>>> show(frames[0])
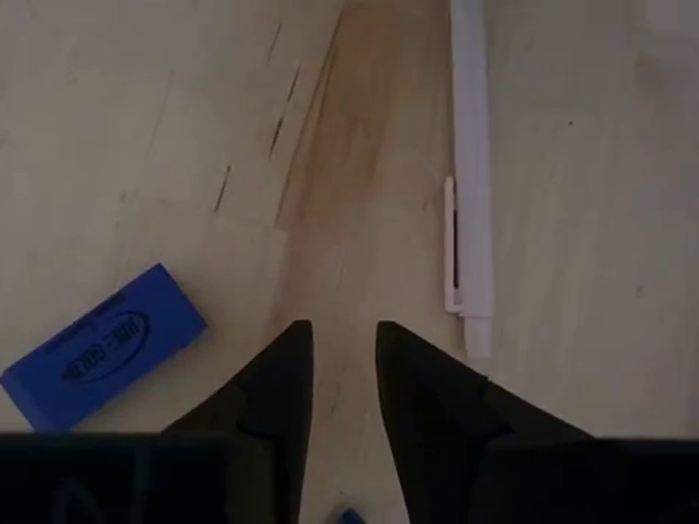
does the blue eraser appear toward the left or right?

left

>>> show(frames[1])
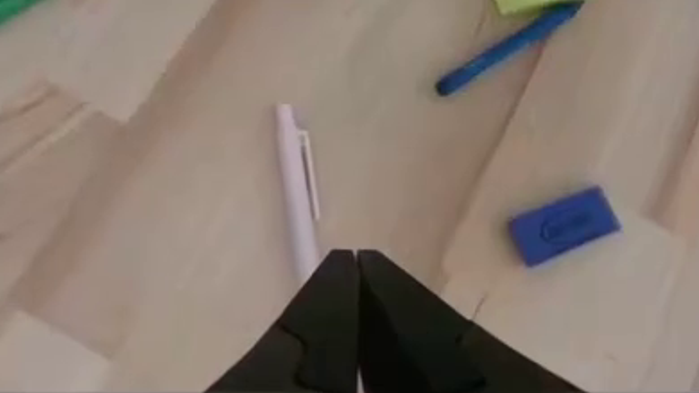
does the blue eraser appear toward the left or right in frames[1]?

right

